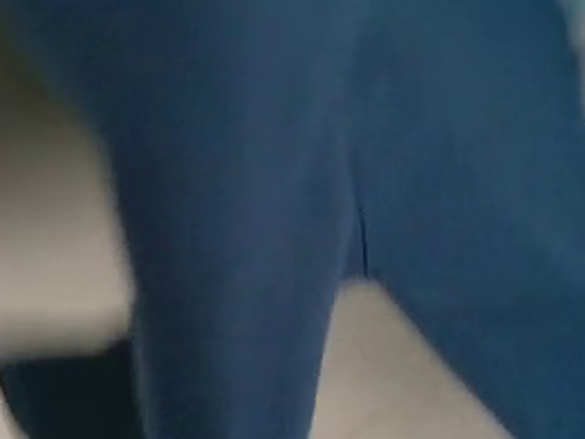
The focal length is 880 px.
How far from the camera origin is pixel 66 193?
29.8cm

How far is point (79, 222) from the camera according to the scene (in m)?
0.302

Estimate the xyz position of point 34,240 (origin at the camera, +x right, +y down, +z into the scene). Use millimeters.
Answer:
(-86, 7, 287)

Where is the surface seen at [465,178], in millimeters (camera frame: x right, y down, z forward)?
(61, -14, 327)

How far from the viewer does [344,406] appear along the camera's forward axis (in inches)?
17.21

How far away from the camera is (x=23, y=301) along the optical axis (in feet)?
0.927

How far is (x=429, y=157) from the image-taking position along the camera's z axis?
1.015ft

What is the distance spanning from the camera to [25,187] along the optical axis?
28.4cm

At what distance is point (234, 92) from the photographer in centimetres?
22.6

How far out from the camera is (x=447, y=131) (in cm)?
31.5

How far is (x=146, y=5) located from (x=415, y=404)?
0.340 metres

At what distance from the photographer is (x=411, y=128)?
0.301m

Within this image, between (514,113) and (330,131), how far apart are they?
0.110 m

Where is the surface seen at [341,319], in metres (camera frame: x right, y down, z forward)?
(0.024, 0.049, 0.433)
